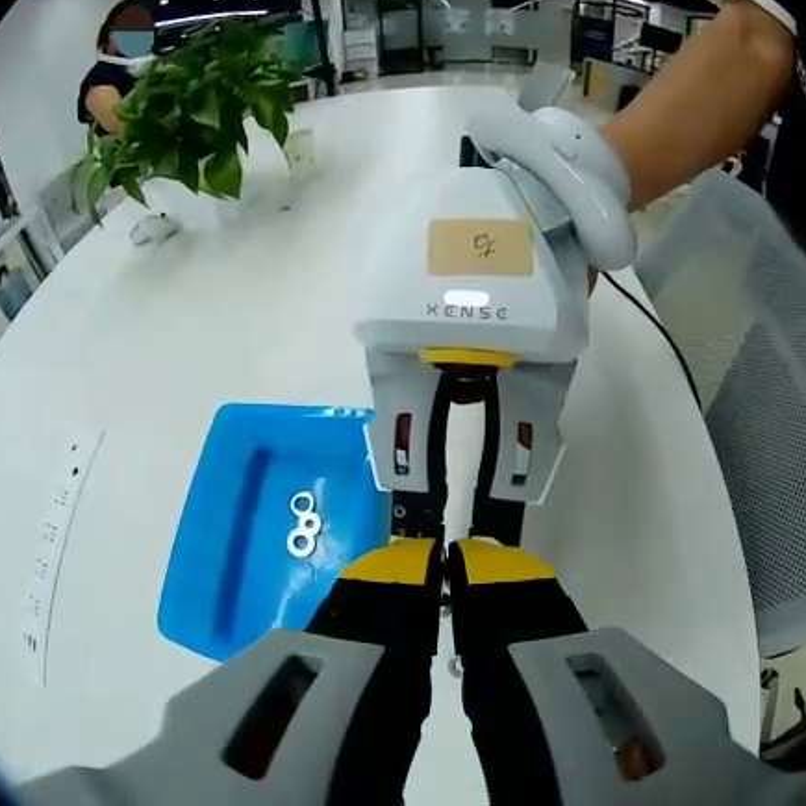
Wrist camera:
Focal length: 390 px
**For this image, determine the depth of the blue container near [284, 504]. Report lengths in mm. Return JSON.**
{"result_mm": 247}

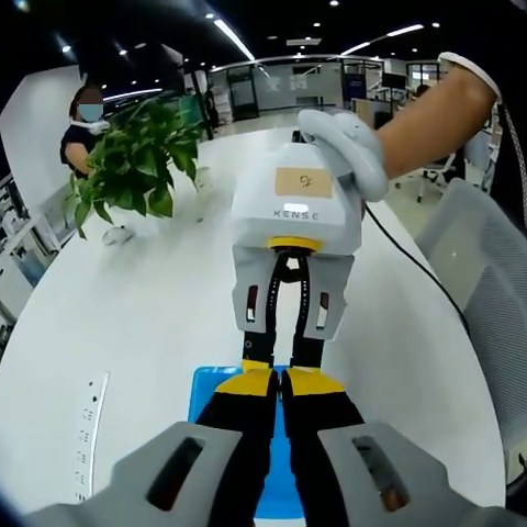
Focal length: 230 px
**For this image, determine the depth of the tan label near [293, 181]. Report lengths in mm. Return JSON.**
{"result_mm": 99}

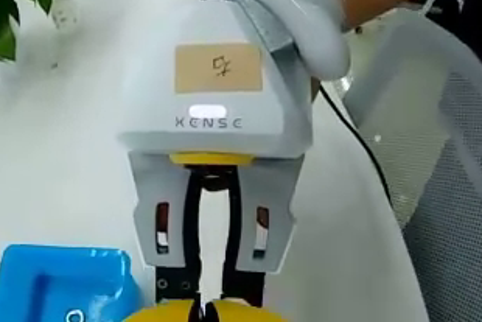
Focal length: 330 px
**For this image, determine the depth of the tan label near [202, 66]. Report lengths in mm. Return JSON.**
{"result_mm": 95}

